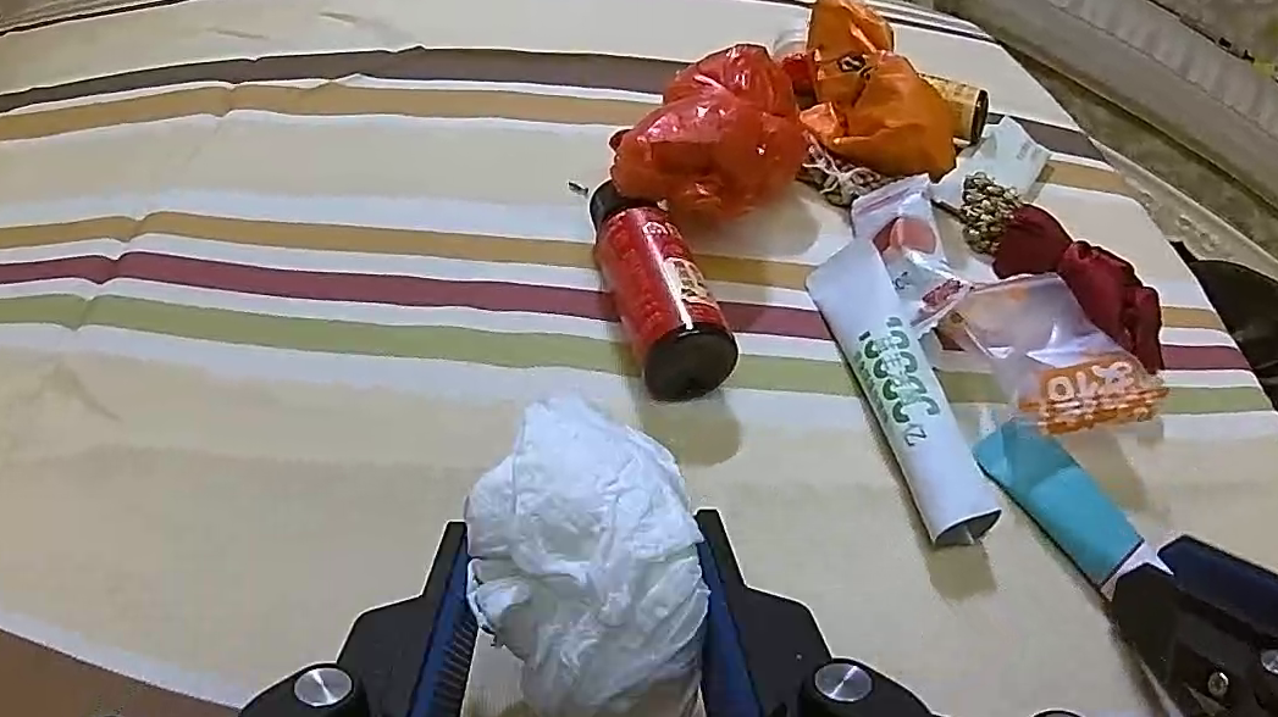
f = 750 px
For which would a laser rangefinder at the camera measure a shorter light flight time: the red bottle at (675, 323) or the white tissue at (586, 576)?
the white tissue
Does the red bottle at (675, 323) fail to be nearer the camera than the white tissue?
yes
